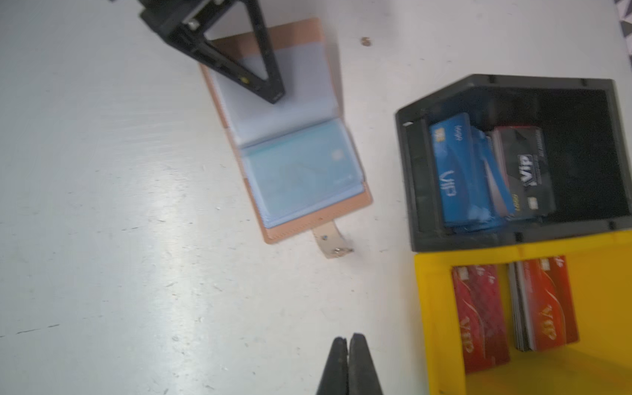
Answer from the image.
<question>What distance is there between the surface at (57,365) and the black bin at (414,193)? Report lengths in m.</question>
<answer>0.309m</answer>
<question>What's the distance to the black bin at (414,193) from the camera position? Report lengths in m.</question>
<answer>0.225m</answer>
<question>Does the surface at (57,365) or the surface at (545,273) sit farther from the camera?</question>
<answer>the surface at (545,273)</answer>
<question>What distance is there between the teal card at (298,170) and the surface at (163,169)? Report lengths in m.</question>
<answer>0.119m</answer>
